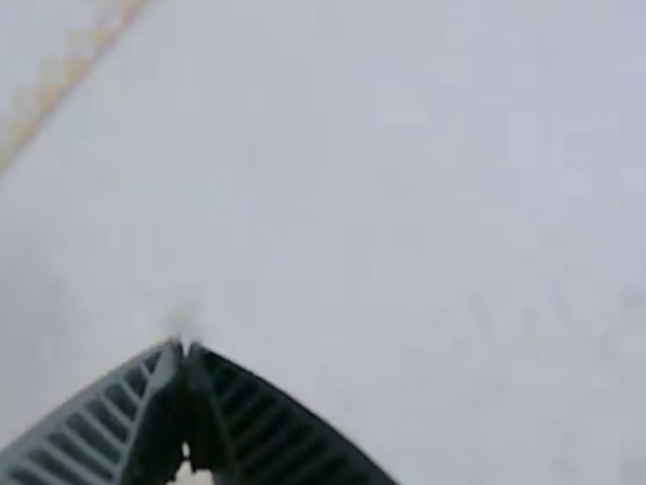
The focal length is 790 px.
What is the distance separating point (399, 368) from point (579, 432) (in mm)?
43

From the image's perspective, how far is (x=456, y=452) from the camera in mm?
200

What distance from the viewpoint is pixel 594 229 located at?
0.194m

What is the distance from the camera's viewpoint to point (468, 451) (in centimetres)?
20.0

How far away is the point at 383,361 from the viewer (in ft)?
0.656

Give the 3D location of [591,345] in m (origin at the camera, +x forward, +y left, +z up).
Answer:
(0.196, -0.062, -0.024)

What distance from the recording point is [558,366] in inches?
7.73

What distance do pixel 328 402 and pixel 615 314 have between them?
0.070 metres

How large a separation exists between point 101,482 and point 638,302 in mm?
139

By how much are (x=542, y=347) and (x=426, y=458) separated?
3.9 cm

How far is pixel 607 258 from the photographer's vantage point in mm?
194

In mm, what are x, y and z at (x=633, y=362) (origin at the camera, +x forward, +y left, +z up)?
(196, -71, -28)

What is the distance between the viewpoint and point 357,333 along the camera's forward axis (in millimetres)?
201

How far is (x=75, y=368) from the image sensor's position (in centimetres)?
20.6

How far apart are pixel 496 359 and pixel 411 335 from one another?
0.020 m

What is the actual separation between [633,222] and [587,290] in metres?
0.018

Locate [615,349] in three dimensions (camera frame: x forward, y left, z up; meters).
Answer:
(0.195, -0.067, -0.024)

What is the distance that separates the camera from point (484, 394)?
0.198 m
